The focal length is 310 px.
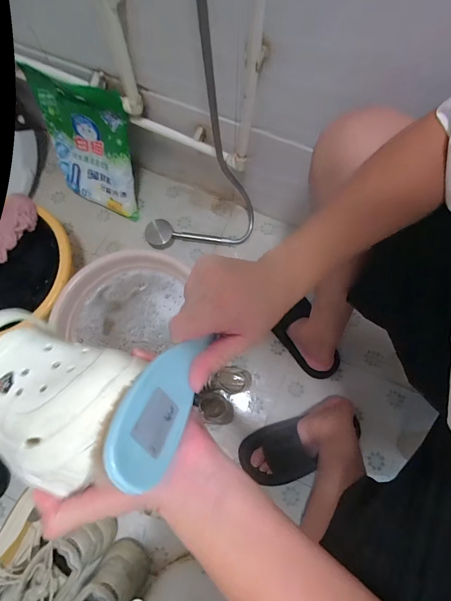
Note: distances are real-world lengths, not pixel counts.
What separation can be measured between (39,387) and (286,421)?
596mm

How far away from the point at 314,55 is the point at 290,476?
2.556 ft

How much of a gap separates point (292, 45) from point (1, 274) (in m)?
0.749

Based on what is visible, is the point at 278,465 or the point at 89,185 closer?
the point at 278,465

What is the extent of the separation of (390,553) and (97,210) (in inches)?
36.85

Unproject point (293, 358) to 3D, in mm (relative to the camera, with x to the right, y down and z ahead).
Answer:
(170, 146, 777)

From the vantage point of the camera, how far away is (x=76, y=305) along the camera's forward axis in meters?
0.707

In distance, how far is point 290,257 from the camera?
29.6 cm

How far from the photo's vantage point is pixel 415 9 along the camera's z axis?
0.355 m

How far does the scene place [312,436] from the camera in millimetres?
626

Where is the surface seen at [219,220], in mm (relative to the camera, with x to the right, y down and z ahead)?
(-18, -228, 879)

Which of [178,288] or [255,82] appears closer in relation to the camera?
[255,82]

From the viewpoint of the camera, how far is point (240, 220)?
0.870m

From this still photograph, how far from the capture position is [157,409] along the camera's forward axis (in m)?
0.209

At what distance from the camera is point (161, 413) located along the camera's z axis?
21.1cm

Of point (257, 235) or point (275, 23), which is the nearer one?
point (275, 23)

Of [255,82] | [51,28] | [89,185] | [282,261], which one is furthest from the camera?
[89,185]

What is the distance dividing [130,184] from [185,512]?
30.38 inches

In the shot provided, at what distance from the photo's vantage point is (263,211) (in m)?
0.850

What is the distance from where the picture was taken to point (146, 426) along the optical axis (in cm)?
19.7

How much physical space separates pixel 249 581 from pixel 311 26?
0.597 metres

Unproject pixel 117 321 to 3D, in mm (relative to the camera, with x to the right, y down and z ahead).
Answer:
(-255, 49, 734)

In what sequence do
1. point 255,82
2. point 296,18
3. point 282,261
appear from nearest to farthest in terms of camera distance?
1. point 282,261
2. point 296,18
3. point 255,82
